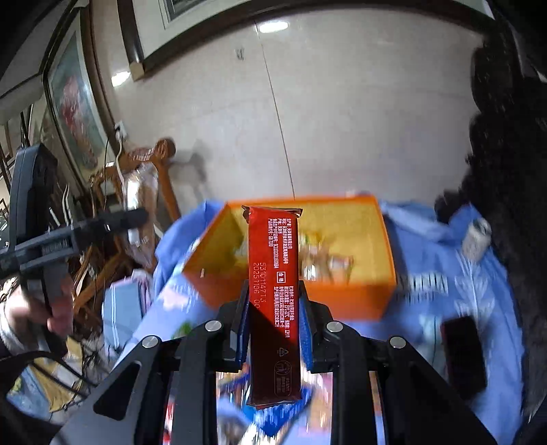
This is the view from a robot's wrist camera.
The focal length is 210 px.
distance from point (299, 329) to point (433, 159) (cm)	51.0
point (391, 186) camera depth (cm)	46.6
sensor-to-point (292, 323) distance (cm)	9.8
